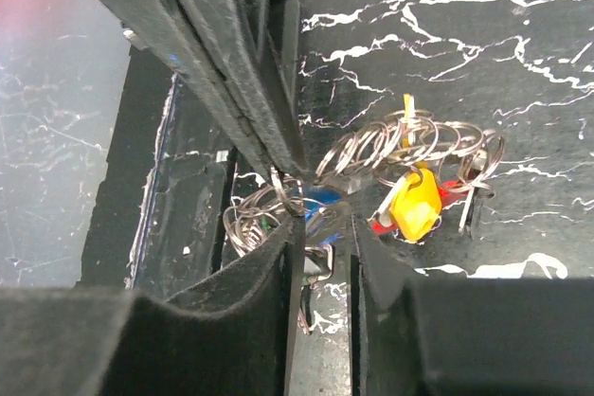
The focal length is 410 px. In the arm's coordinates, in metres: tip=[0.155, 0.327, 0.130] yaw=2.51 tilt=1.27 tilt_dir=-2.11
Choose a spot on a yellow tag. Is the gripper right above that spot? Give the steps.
Yellow tag: pixel (412, 199)
Spot straight below the gripper: (384, 268)
Error right in the picture ≈ 0.032 m
Error up in the picture ≈ 0.009 m
Picture right, in the arm's axes = (cos(yaw), sin(yaw)) = (cos(2.51), sin(2.51)) = (-0.807, 0.590)
Picture up, in the arm's axes = (-sin(yaw), cos(yaw)) = (-0.590, -0.807)
Move = error right * picture right + error up * picture up = 0.032 * (-0.807, 0.590) + 0.009 * (-0.590, -0.807) = (-0.031, 0.012) m
New position = tip + move = (0.155, 0.327) + (-0.031, 0.012) = (0.124, 0.339) m
Length of the move = sqrt((-0.031)^2 + 0.012^2) = 0.033 m
Lined up (within 0.02 m)? 0.033 >= 0.02, so no
